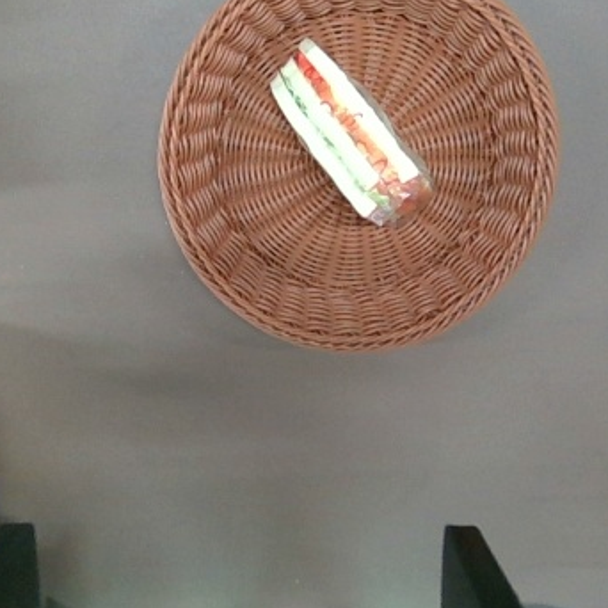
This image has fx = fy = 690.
how far is the hand from the basket seen at column 239, row 235 at the finger tips
Give it in cm. A rough figure will do. approximately 42 centimeters
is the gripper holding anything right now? no, there's nothing between its fingers.
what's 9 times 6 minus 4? 50
Needed: the hand-frame displacement taking the fingertips to the sandwich seen at column 345, row 136. Give it in cm. A rough figure will do. 5 centimeters to the right, 12 centimeters up, 32 centimeters forward
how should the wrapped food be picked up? grip it gently around the sides so it doesn't get squashed.
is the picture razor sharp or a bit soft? a bit soft
